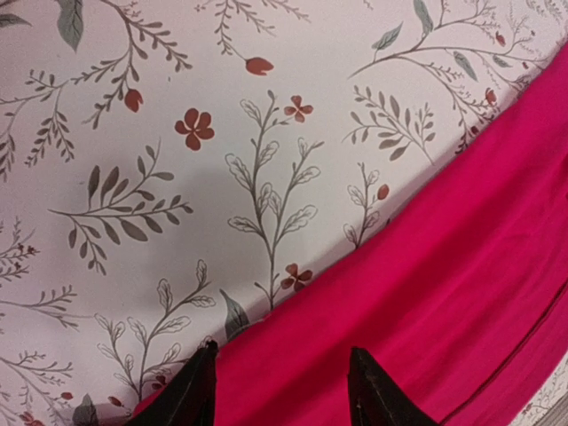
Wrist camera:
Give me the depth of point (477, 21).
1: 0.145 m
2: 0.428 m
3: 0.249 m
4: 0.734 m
1

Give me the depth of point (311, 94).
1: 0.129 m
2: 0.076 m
1

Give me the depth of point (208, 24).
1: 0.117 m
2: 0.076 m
1

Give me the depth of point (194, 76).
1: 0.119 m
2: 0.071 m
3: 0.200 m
1

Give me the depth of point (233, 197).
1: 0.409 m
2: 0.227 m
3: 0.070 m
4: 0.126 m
4

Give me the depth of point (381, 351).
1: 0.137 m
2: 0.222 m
1

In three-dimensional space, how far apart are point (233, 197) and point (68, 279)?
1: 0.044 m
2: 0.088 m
2

